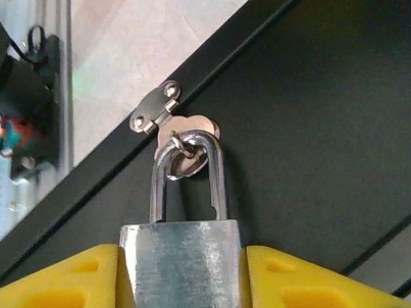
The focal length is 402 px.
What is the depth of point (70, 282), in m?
0.073
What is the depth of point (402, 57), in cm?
10.7
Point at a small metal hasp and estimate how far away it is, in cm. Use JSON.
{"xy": [157, 108], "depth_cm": 13.3}
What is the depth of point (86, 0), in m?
0.549
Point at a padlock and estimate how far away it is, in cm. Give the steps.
Pixel: (184, 279)
Endpoints: (126, 261), (239, 236)
Apparent size = √((239 − 126)² + (261 − 236)²) = 116 px
Actual size ≈ 2.4 cm
Distance from the camera = focal length × actual size / apparent size = 402 × 2.4 / 116 = 8.3 cm
